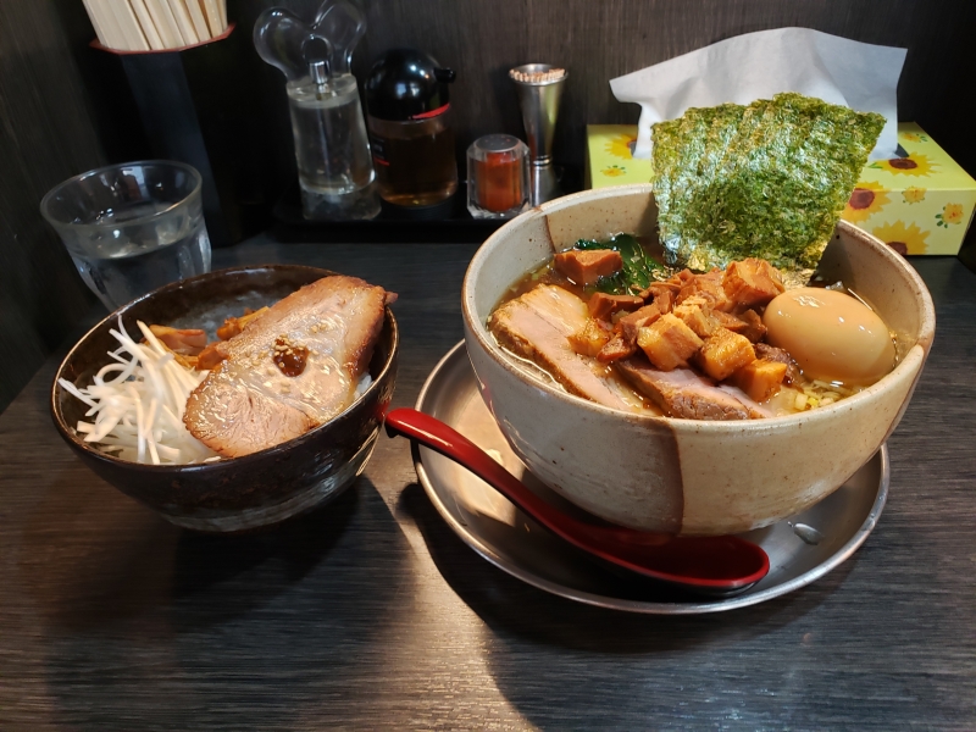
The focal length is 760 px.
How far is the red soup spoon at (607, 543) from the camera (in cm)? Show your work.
Edge pixels: (385, 428), (762, 578)
True size across the view ≈ 16.3 cm
Apparent size = √((762 - 385)² + (578 - 428)²) = 406 px
Distance = focal length · true size / apparent size = 760 · 16.3 / 406 = 30.5 cm
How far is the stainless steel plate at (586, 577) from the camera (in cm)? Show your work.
Edge pixels: (416, 404), (876, 524)
True size across the view ≈ 19.7 cm
Apparent size = √((876 - 416)² + (524 - 404)²) = 475 px
Distance = focal length · true size / apparent size = 760 · 19.7 / 475 = 31.5 cm
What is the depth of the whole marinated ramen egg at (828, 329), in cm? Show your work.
Edge pixels: (764, 324), (893, 342)
True size across the view ≈ 5.2 cm
Apparent size = √((893 - 764)² + (342 - 324)²) = 130 px
Distance = focal length · true size / apparent size = 760 · 5.2 / 130 = 30.4 cm
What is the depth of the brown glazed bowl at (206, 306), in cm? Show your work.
Edge pixels: (50, 391), (394, 391)
True size across the view ≈ 13.9 cm
Apparent size = 394 - 50 = 344 px
Distance = focal length · true size / apparent size = 760 · 13.9 / 344 = 30.7 cm
